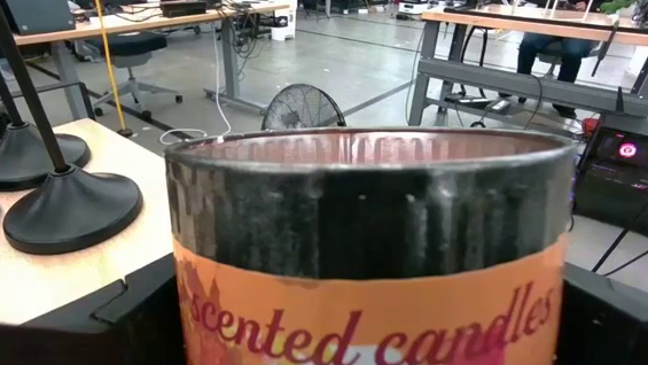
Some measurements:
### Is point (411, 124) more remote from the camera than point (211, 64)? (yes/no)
No.

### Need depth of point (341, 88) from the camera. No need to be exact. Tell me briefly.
The distance between the lens and point (341, 88) is 11 ft.

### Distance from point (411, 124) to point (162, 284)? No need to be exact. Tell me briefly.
The vector from point (162, 284) to point (411, 124) has a length of 9 ft.

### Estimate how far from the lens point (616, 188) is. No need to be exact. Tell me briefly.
Along the camera's viewing axis, point (616, 188) is 6 ft out.

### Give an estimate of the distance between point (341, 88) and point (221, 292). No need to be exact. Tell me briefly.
The estimated distance from point (221, 292) to point (341, 88) is 11 ft.

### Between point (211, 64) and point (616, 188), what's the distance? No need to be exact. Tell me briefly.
The estimated distance from point (616, 188) to point (211, 64) is 12 ft.

